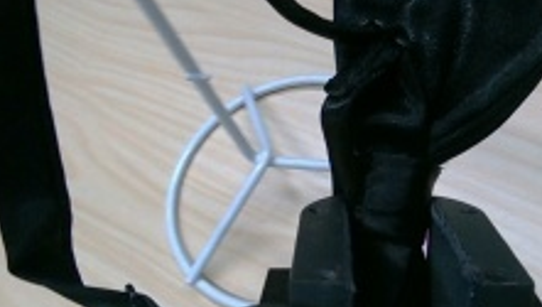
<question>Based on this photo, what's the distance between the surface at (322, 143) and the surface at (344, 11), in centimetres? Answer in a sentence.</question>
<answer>The distance of the surface at (322, 143) from the surface at (344, 11) is about 19.3 cm.</answer>
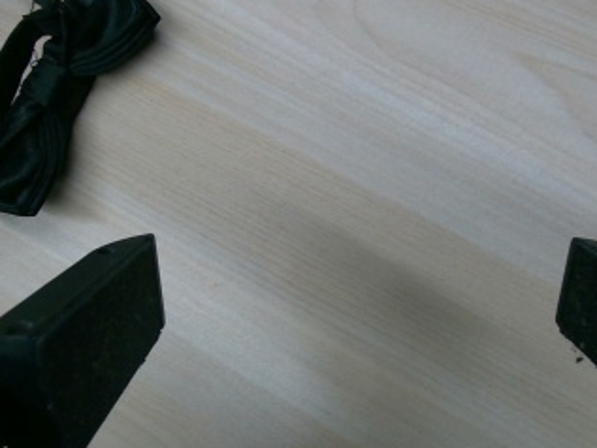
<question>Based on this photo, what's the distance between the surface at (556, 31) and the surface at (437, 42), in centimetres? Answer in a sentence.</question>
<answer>The distance of the surface at (556, 31) from the surface at (437, 42) is about 4.2 cm.</answer>
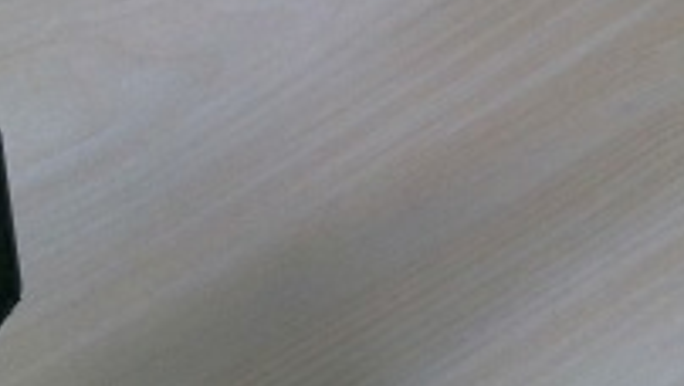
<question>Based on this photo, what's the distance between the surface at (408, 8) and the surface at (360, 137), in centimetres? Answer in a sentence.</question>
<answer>The distance of the surface at (408, 8) from the surface at (360, 137) is about 4.0 cm.</answer>
